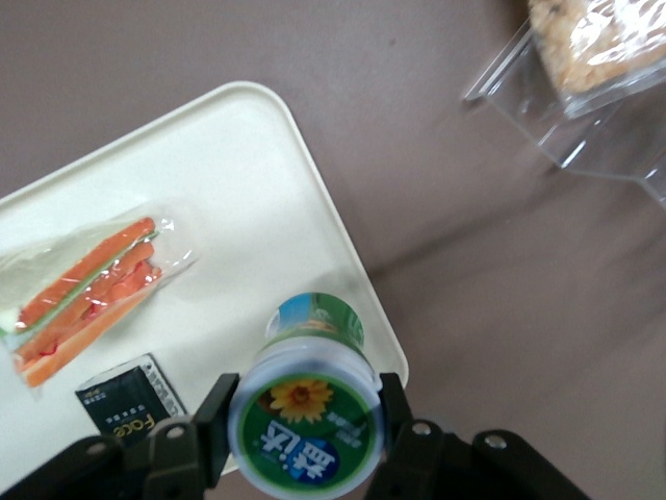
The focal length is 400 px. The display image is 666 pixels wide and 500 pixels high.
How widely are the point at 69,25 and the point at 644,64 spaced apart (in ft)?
1.160

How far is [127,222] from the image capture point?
11.22 inches

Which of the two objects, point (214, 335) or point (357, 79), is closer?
point (357, 79)

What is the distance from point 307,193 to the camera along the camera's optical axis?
0.290 m

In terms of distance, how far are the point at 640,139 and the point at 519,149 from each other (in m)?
0.088

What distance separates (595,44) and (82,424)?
1.479 ft

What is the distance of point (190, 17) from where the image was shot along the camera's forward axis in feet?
0.865

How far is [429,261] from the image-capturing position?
306 mm

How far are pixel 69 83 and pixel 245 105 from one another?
0.121 metres

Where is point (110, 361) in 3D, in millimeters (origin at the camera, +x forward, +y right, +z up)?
(316, -180, -88)

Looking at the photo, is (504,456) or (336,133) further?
(336,133)

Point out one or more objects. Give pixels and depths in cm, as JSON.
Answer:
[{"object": "green gum", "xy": [308, 417], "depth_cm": 13.3}]

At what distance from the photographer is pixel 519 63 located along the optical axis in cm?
27.0

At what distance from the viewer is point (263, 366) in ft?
0.436

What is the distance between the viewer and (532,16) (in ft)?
0.767

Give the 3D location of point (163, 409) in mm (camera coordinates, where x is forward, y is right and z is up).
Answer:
(305, -133, -122)

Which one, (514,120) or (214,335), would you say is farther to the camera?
(214,335)

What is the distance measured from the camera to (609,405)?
338 millimetres
